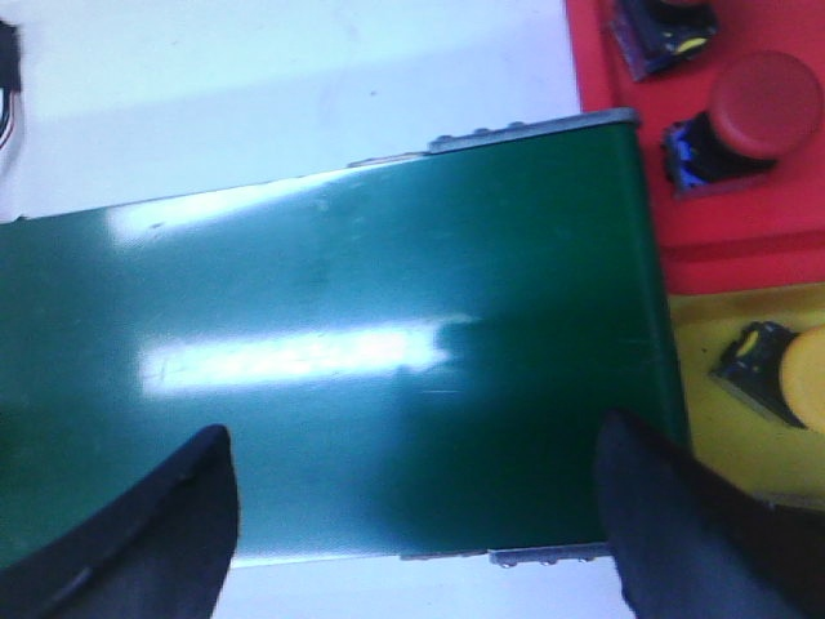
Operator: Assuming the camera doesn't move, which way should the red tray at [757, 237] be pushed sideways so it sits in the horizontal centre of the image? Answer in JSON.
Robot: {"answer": "left"}
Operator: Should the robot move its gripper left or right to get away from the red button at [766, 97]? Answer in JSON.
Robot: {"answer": "left"}
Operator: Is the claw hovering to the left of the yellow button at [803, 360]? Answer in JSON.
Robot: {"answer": true}
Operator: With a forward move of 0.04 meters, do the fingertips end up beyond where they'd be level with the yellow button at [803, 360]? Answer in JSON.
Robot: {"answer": false}
